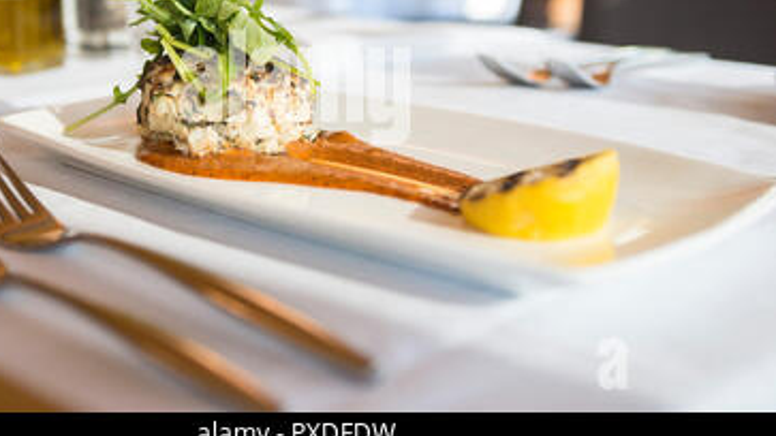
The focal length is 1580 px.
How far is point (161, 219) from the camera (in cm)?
64.8
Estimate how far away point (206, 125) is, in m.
0.687
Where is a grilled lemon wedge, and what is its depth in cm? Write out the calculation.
Pixel: (548, 199)
Edges: (464, 216), (618, 182)
Size in pixels = sqrt((618 - 464)**2 + (216 - 182)**2) = 158 px
Physical size ~ 5.8 cm
Distance = focal length * physical size / size in pixels = 1580 * 5.8 / 158 = 58.0 cm
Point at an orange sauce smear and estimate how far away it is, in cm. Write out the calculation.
Pixel: (326, 167)
Edges: (137, 154), (475, 180)
Size in pixels = sqrt((475 - 137)**2 + (180 - 154)**2) = 339 px
Physical size ~ 14.6 cm
Distance = focal length * physical size / size in pixels = 1580 * 14.6 / 339 = 68.0 cm
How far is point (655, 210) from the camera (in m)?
0.629
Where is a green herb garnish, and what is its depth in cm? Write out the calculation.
Pixel: (206, 33)
Edges: (142, 41), (287, 30)
Size in pixels = sqrt((287 - 142)**2 + (41 - 30)**2) = 145 px
Physical size ~ 6.6 cm
Distance = focal length * physical size / size in pixels = 1580 * 6.6 / 145 = 71.9 cm
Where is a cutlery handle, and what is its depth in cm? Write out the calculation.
Pixel: (249, 306)
Edges: (80, 234), (373, 366)
Size in pixels = sqrt((373 - 80)**2 + (366 - 234)**2) = 321 px
Physical size ~ 10.9 cm
Distance = focal length * physical size / size in pixels = 1580 * 10.9 / 321 = 53.7 cm
